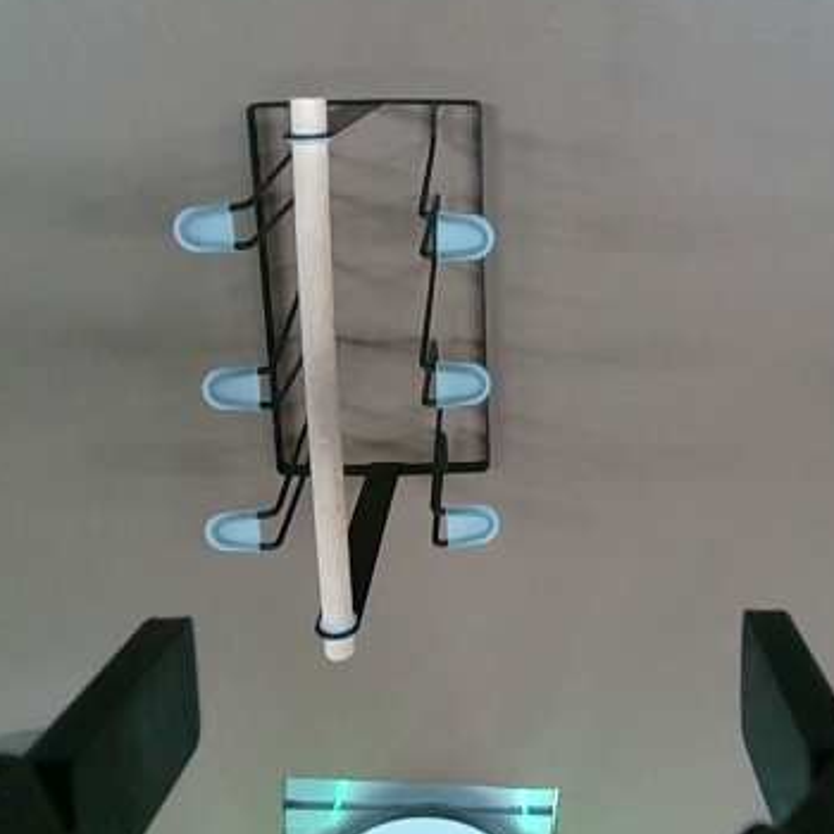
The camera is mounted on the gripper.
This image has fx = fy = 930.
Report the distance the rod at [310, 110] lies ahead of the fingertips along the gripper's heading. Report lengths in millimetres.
I'd say 200 millimetres.
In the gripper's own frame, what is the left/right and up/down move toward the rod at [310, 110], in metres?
Shift 0.075 metres to the left and 0.111 metres up.
